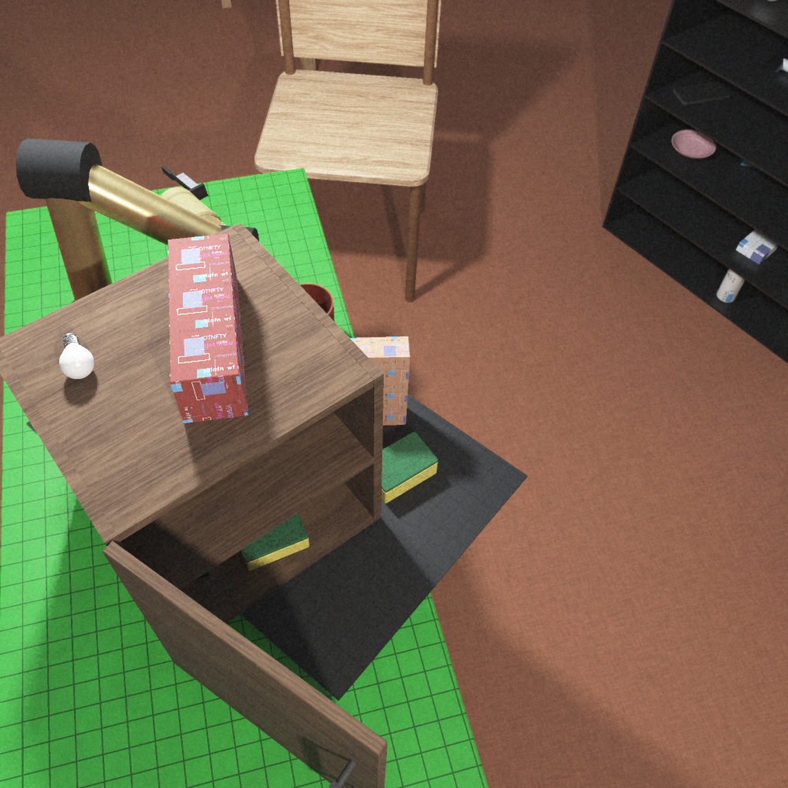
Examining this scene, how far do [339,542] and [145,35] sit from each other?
266.8cm

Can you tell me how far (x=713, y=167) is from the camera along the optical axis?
226.8 centimetres

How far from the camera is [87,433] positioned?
0.876m

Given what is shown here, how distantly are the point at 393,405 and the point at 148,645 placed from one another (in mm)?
492

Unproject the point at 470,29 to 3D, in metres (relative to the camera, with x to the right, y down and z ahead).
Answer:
(0.302, -1.433, 3.214)

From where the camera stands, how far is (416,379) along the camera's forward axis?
87.60 inches

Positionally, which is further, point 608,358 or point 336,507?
point 608,358

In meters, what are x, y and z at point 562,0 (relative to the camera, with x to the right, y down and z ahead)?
(0.690, -1.614, 3.352)

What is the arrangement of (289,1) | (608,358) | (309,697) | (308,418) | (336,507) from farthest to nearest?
1. (608,358)
2. (289,1)
3. (336,507)
4. (308,418)
5. (309,697)

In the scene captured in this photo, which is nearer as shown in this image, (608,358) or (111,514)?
(111,514)

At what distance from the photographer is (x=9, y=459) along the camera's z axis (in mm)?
1271

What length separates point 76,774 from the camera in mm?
1014

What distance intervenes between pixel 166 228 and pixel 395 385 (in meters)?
0.395

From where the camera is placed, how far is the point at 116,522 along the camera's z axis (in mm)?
817

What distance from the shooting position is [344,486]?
123.8 centimetres

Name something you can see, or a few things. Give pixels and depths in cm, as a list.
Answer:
- bulb (76, 358): 89.0 cm
- box (205, 329): 86.4 cm

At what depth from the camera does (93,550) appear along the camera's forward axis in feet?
3.893

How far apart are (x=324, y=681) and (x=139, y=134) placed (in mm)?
2273
